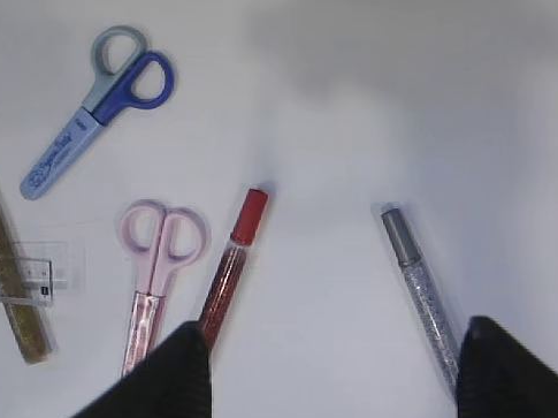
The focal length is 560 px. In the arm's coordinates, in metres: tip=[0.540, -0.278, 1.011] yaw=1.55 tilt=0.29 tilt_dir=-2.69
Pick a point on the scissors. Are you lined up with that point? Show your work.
Scissors: pixel (112, 95)
Where the gripper would land: (372, 197)
Gap right in the image: about -0.156 m
Gap up in the image: about 0.059 m
Image right, in the arm's axes = (cos(yaw), sin(yaw)) = (cos(1.55), sin(1.55)) = (0.021, 1.000)
Image up, in the arm's axes = (-sin(yaw), cos(yaw)) = (-1.000, 0.021)
Move = gap right * image right + gap up * image up = -0.156 * (0.021, 1.000) + 0.059 * (-1.000, 0.021) = (-0.062, -0.155) m
Target = tip + move = (0.540, -0.278) + (-0.062, -0.155) = (0.478, -0.433) m
Distance to move = sqrt((-0.062)^2 + (-0.155)^2) = 0.167 m
Lined up (within 0.02 m)? 0.167 >= 0.02, so no
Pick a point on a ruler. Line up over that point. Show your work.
Ruler: pixel (36, 270)
Where the gripper would land: (372, 197)
Gap right in the image: about -0.213 m
Gap up in the image: about -0.049 m
Image right, in the arm's axes = (cos(yaw), sin(yaw)) = (cos(1.55), sin(1.55)) = (0.021, 1.000)
Image up, in the arm's axes = (-sin(yaw), cos(yaw)) = (-1.000, 0.021)
Move = gap right * image right + gap up * image up = -0.213 * (0.021, 1.000) + (-0.049) * (-1.000, 0.021) = (0.045, -0.214) m
Target = tip + move = (0.540, -0.278) + (0.045, -0.214) = (0.585, -0.492) m
Distance to move = sqrt(0.045^2 + (-0.214)^2) = 0.219 m
Lined up to begin with (within 0.02 m)? 0.219 >= 0.02, so no
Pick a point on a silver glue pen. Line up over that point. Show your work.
Silver glue pen: pixel (423, 295)
Where the gripper would land: (372, 197)
Gap right in the image: about 0.030 m
Gap up in the image: about -0.054 m
Image right, in the arm's axes = (cos(yaw), sin(yaw)) = (cos(1.55), sin(1.55)) = (0.021, 1.000)
Image up, in the arm's axes = (-sin(yaw), cos(yaw)) = (-1.000, 0.021)
Move = gap right * image right + gap up * image up = 0.030 * (0.021, 1.000) + (-0.054) * (-1.000, 0.021) = (0.055, 0.029) m
Target = tip + move = (0.540, -0.278) + (0.055, 0.029) = (0.595, -0.249) m
Distance to move = sqrt(0.055^2 + 0.029^2) = 0.062 m
Lined up to begin with (within 0.02 m)? 0.062 >= 0.02, so no
